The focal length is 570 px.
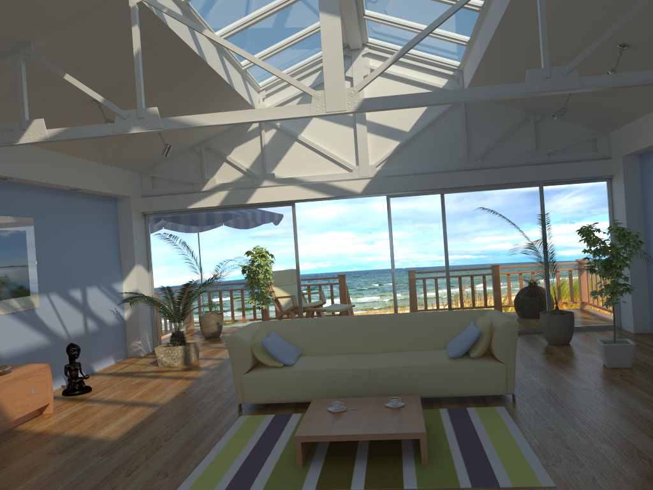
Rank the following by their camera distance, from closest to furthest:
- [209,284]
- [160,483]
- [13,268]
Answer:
[160,483] < [13,268] < [209,284]

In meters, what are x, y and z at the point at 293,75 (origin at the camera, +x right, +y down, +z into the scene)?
(-0.47, -2.36, 7.87)

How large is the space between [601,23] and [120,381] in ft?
19.1

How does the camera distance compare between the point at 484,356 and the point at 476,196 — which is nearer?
the point at 484,356

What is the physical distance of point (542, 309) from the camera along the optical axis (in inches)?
295

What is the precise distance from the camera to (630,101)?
603 centimetres

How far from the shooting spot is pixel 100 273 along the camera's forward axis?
283 inches

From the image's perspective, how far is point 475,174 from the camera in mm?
7500

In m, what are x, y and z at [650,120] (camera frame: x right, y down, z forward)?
(3.55, -1.37, 6.20)

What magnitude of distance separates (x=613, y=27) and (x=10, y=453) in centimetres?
507

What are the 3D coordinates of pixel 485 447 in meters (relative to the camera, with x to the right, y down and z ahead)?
(1.01, 1.28, 3.58)

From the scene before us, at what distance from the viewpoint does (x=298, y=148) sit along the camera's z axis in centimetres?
787

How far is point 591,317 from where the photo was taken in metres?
7.47

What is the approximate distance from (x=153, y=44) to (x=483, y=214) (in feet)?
15.4

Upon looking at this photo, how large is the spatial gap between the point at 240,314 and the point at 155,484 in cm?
466

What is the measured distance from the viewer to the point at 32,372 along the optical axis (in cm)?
492

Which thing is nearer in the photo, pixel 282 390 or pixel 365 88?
pixel 282 390

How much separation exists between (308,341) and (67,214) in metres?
3.34

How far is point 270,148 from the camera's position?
792cm

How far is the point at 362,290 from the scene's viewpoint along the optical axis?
14354 mm

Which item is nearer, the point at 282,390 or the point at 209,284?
the point at 282,390

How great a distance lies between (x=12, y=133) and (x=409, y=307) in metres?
5.23

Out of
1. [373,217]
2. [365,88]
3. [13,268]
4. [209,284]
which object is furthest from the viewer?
[373,217]
